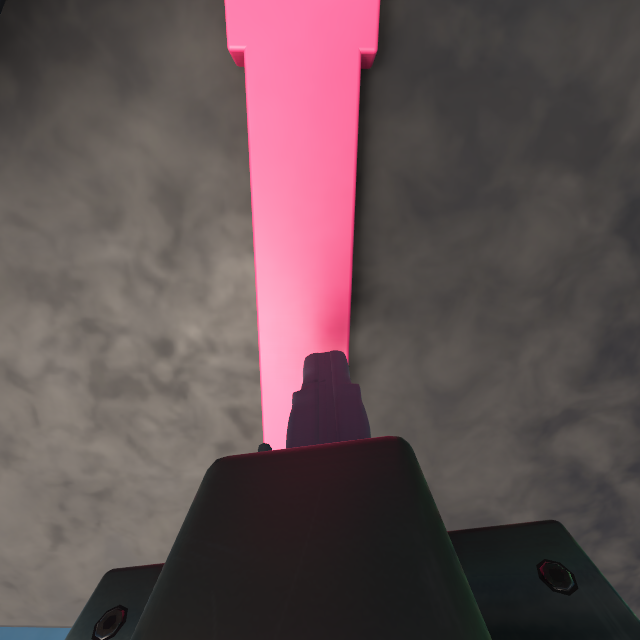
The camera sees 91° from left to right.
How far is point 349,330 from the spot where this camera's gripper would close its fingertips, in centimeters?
3.1

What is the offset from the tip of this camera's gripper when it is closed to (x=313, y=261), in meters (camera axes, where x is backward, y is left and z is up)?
(-0.008, 0.007, 0.057)

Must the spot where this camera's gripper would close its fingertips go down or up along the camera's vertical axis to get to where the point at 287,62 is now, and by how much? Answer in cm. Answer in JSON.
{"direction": "up", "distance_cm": 14.4}

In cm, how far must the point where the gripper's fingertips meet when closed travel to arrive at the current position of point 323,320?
3.0

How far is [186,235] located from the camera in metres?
0.187

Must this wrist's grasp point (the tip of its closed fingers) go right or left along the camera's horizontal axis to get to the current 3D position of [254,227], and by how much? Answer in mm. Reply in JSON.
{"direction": "left", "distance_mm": 39}

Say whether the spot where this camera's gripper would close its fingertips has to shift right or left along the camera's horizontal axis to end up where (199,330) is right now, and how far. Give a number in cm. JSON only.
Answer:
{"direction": "left", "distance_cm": 8.2}

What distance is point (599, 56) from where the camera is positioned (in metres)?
0.162

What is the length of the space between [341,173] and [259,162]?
42 mm

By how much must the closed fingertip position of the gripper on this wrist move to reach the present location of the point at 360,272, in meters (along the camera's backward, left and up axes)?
(-0.027, -0.022, 0.054)

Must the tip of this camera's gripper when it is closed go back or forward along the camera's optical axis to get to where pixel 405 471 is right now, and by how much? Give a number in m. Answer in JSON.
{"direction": "back", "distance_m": 0.126}

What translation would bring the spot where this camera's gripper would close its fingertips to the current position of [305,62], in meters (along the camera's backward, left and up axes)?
(0.020, 0.010, 0.145)

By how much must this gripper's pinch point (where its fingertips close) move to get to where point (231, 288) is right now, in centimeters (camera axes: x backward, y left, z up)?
(-3.0, 5.9, 4.4)

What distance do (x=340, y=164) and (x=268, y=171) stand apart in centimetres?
3.7

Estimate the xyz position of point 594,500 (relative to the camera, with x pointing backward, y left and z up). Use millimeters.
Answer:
(-249, -217, -142)

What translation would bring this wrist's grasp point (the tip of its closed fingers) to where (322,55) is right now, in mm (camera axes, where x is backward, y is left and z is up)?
(21, 2, 147)

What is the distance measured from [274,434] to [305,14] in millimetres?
224

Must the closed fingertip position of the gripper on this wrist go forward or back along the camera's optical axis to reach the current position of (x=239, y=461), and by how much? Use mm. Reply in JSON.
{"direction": "back", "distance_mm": 120}

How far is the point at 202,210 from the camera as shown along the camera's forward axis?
0.183 m

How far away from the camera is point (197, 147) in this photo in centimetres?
17.3
